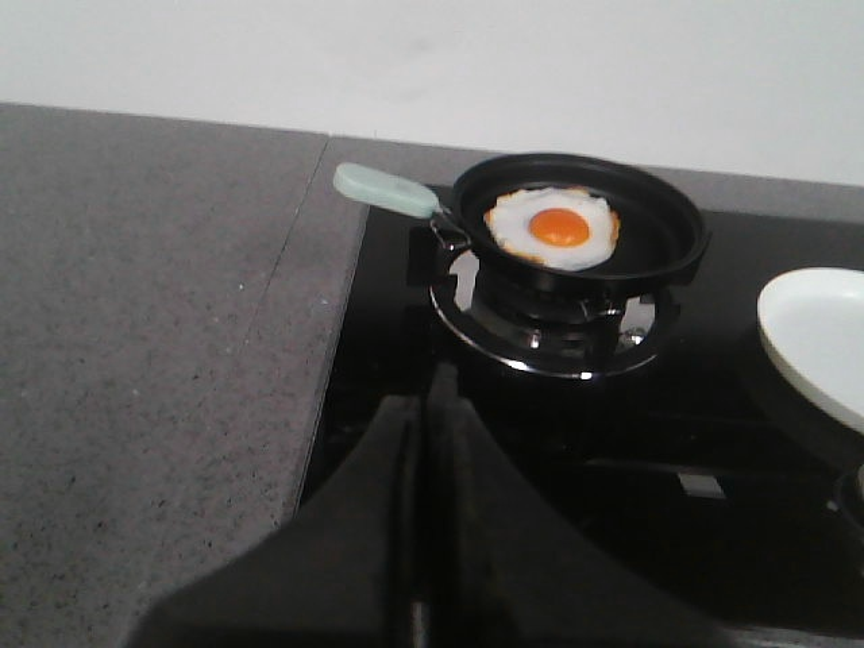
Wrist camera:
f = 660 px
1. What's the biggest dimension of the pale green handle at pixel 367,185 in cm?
Approximately 6.5cm.
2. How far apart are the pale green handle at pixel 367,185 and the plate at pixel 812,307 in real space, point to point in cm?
Approximately 34.5cm.
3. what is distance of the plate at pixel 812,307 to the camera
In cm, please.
Approximately 49.5cm.
